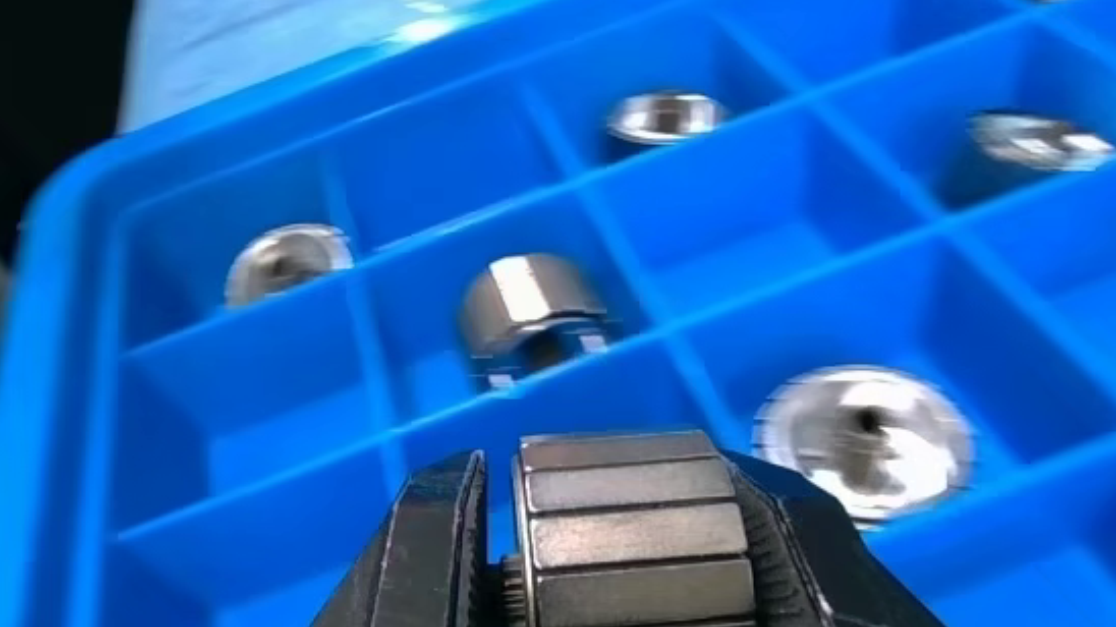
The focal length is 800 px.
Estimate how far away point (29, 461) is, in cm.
13.2
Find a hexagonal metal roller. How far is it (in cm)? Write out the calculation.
Location: (644, 583)
Endpoints: (505, 604), (752, 578)
Span in pixels = √((752 - 505)² + (604 - 578)²) = 248 px
Physical span ≈ 2.5 cm
Distance from the camera = focal length · physical span / span in pixels = 800 · 2.5 / 248 = 8.1 cm
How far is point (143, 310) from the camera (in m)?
0.183
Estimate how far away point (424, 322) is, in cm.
17.7
